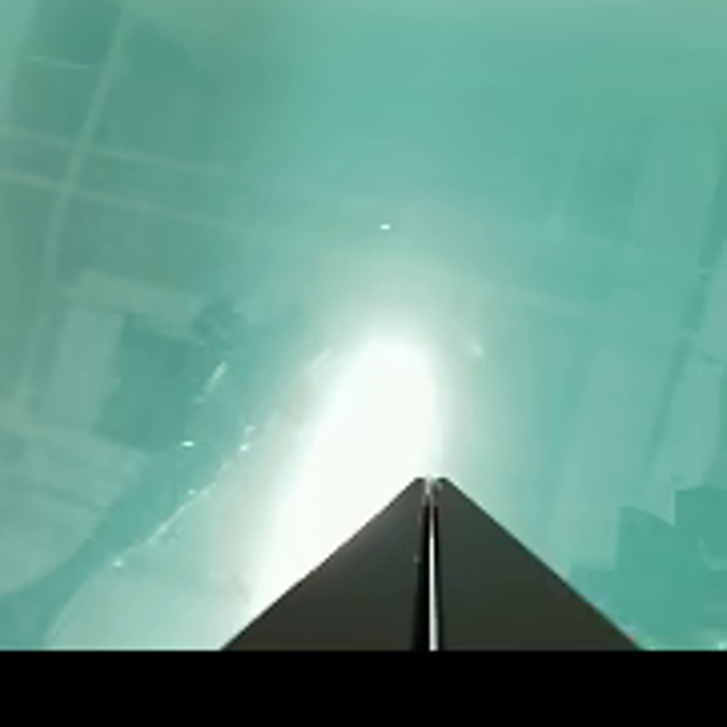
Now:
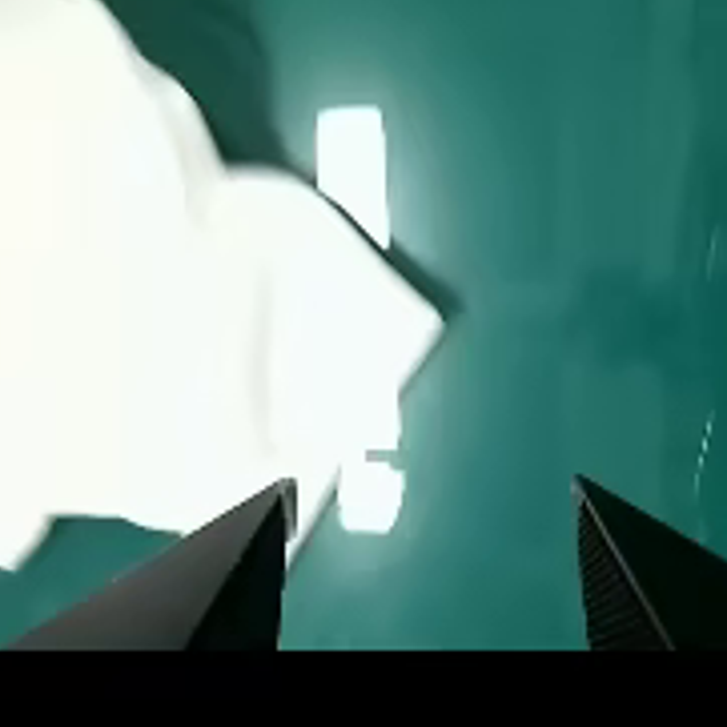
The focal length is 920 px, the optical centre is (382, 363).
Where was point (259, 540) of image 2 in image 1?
on the gripper
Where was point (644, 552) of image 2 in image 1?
on the gripper
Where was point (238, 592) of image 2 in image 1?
on the gripper
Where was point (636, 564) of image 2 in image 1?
on the gripper
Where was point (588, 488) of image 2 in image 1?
on the gripper
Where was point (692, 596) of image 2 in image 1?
on the gripper
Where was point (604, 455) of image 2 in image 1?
out of view
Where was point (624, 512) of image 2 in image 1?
on the gripper
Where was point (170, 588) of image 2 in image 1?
on the gripper
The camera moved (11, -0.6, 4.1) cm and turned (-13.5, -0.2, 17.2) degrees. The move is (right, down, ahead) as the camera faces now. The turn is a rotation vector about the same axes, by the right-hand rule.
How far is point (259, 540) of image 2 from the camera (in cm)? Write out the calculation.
Match in image 1: it moves with the camera, so can't triangulate
Depth by eye ≈ 14.2 cm
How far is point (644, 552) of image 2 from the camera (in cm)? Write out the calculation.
Match in image 1: it moves with the camera, so can't triangulate
Depth by eye ≈ 13.1 cm
